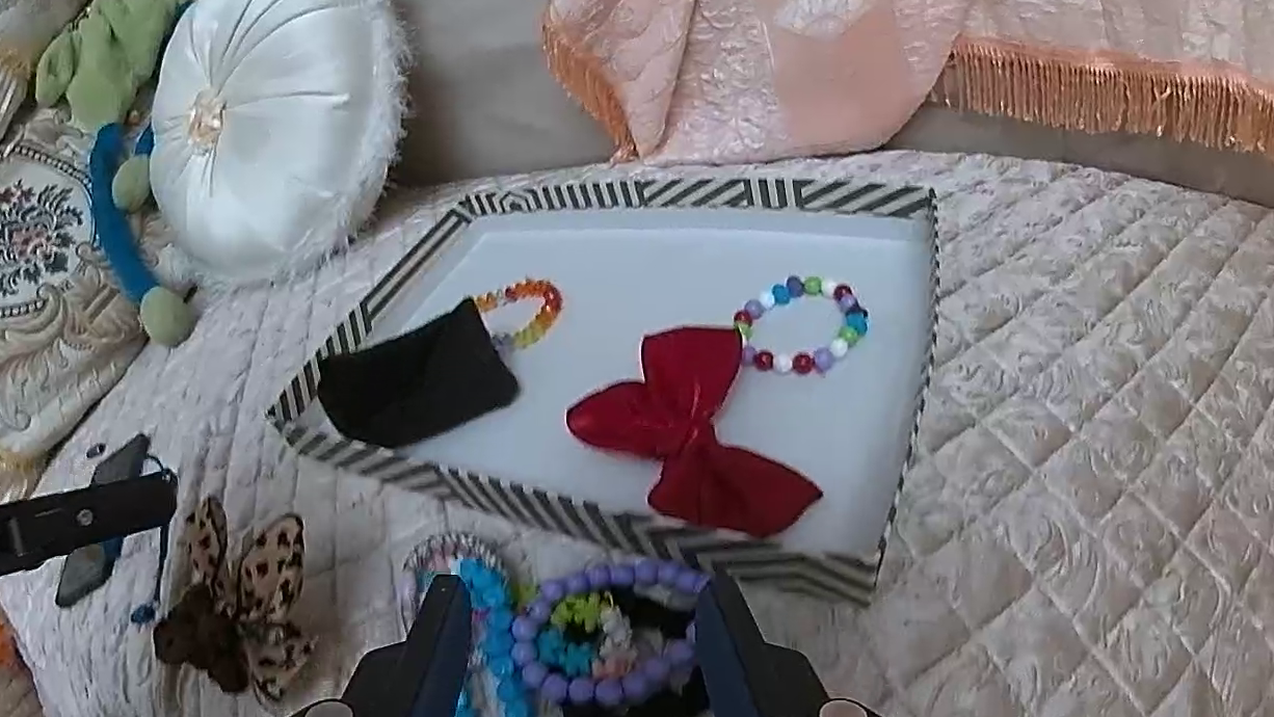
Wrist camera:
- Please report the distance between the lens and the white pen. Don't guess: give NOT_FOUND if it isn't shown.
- NOT_FOUND
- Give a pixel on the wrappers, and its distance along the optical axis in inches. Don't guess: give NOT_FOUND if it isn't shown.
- NOT_FOUND
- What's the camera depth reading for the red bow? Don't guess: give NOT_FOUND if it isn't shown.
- 9.9 inches
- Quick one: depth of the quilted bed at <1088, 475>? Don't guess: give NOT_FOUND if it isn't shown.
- 7.6 inches
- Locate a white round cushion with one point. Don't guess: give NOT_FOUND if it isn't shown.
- <267, 111>
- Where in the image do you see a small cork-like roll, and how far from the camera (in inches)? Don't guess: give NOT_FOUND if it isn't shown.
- NOT_FOUND
